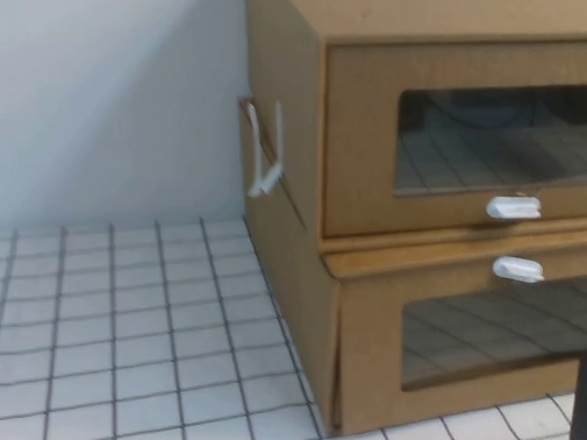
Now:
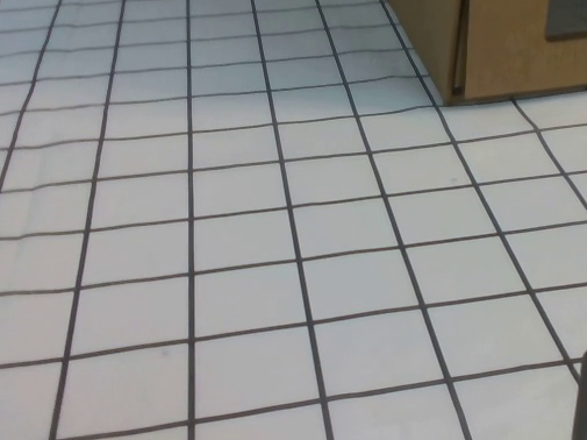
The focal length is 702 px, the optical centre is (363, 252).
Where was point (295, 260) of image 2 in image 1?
out of view
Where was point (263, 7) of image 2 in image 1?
[179, 326]
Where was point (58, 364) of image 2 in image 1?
out of view
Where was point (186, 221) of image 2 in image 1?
out of view
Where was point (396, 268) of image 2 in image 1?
out of view
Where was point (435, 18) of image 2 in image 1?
[319, 368]
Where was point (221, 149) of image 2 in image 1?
out of view
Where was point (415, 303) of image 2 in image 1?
out of view
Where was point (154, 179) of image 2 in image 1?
out of view
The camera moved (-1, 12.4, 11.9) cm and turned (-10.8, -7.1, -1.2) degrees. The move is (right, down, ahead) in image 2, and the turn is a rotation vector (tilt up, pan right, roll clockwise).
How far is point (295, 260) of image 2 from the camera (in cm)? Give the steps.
Match in image 1: out of view, so can't triangulate
Depth by eye ≈ 32.2 cm
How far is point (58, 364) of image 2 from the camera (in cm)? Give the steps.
Match in image 1: out of view, so can't triangulate
Depth by eye ≈ 27.7 cm
